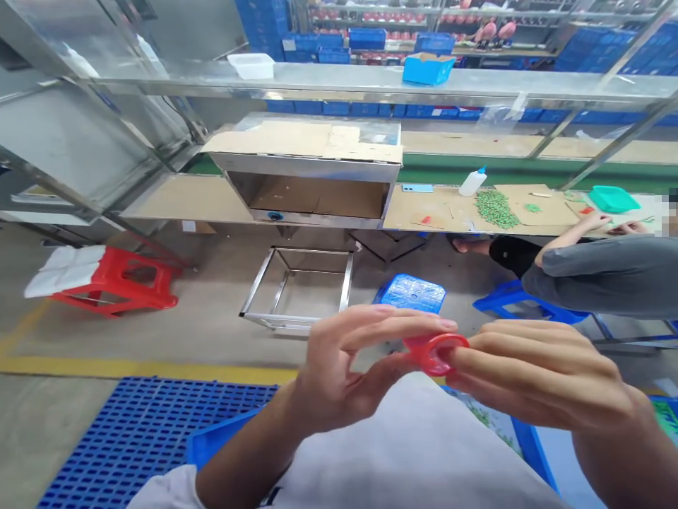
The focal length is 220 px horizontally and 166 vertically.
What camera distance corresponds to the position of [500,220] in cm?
100.8

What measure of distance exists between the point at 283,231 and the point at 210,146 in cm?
108.3

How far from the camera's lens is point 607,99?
2.702 feet

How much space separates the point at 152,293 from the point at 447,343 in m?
1.97

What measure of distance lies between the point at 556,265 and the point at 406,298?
2.064ft

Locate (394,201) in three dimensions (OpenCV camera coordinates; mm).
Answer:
(284, -353, 1095)

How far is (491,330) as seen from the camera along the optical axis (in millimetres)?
148

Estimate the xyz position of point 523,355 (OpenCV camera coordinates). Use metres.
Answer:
(0.111, 0.080, 0.124)

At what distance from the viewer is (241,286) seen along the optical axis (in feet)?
5.41

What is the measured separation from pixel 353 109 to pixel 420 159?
2733 mm

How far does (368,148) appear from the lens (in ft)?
2.30

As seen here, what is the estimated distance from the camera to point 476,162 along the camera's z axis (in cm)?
139.7

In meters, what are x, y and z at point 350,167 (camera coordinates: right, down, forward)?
(0.039, -0.354, 0.686)

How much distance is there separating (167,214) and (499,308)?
2017 millimetres

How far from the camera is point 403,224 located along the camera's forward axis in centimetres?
97.3

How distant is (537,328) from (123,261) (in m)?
1.87

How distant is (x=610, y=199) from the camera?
102.2 centimetres

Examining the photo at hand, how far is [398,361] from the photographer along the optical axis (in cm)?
14.9
